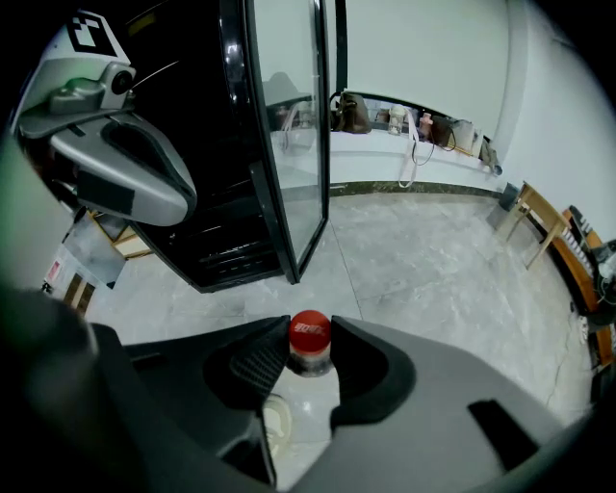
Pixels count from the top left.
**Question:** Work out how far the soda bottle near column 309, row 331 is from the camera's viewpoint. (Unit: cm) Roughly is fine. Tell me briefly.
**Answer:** It's 10 centimetres away.

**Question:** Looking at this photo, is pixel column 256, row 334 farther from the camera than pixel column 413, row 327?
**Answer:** No

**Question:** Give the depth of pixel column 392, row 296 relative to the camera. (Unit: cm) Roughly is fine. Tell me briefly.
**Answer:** The depth is 48 centimetres.

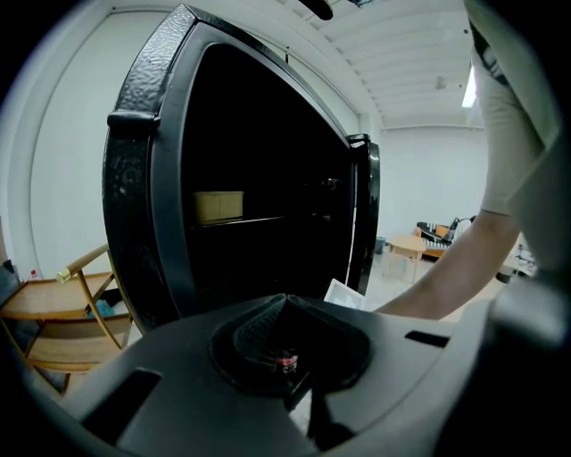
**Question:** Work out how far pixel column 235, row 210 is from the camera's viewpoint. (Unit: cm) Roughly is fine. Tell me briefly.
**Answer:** It's 23 centimetres away.

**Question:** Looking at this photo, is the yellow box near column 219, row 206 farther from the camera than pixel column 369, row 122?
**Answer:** No

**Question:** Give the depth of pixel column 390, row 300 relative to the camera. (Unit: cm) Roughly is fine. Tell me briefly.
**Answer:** The depth is 109 centimetres.

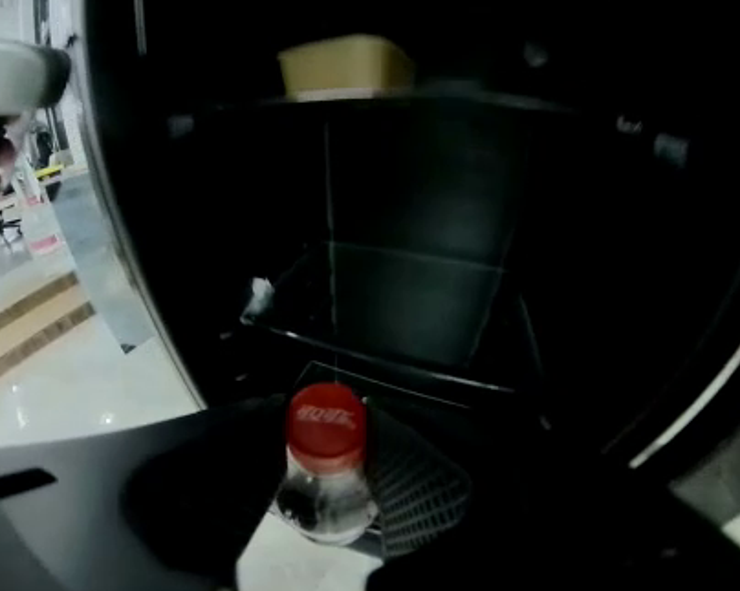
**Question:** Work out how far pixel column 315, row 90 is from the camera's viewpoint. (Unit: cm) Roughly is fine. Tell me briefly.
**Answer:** It's 19 centimetres away.

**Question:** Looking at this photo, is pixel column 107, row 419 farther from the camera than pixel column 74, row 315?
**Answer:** No

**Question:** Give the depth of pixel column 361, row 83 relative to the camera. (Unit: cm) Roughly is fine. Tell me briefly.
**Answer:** The depth is 18 centimetres.

